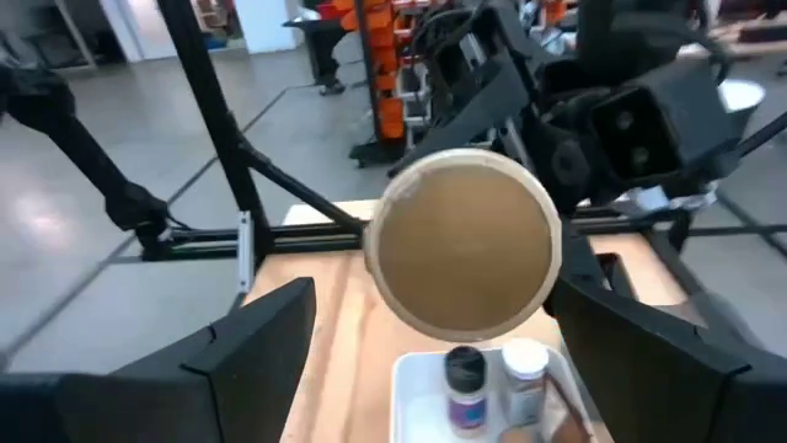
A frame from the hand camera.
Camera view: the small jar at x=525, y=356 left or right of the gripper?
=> Right, I think.
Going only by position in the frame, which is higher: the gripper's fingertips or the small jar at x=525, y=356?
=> The gripper's fingertips are higher in the frame.
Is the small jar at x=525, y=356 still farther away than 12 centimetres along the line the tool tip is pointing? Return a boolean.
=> True
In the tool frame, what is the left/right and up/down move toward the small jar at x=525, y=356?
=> You'd move 12.8 centimetres right and 22.3 centimetres down.
